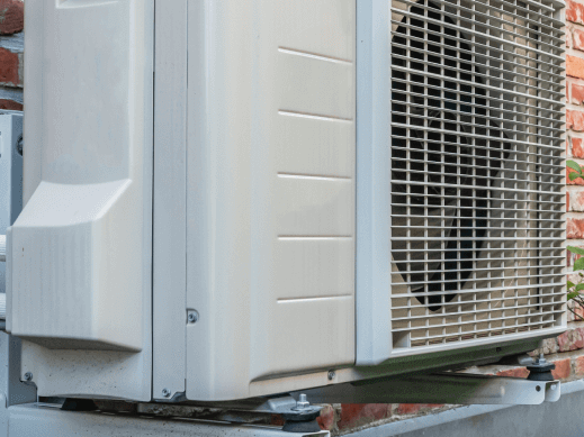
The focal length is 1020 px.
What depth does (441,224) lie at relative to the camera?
1383 mm

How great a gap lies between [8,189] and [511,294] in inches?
29.8

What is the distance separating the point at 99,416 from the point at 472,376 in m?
0.67

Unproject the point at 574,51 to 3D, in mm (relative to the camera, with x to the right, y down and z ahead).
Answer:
(788, -468, 2839)

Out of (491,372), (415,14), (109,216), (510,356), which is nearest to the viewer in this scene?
(109,216)

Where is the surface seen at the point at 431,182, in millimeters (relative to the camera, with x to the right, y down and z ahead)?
(182, -47, 1331)

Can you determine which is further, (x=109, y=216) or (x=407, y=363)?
(x=407, y=363)

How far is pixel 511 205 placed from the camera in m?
1.54

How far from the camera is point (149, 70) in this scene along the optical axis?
114 centimetres

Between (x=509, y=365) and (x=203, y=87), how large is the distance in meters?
0.82

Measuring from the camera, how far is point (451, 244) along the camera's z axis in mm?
1475

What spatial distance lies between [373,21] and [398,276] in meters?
0.33

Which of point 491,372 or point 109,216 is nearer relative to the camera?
point 109,216

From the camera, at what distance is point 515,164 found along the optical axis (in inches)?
60.3

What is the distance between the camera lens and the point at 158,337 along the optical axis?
3.74ft

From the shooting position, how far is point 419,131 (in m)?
1.34

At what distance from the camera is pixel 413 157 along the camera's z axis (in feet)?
4.36

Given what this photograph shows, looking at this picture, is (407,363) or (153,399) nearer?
(153,399)

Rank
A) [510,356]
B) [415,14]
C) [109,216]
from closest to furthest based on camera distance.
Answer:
[109,216]
[415,14]
[510,356]

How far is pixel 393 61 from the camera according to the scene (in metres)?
1.31

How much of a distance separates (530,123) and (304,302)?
1.83 feet

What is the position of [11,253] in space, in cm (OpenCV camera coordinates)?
(-32, 4, 116)

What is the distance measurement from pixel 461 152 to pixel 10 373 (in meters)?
0.70
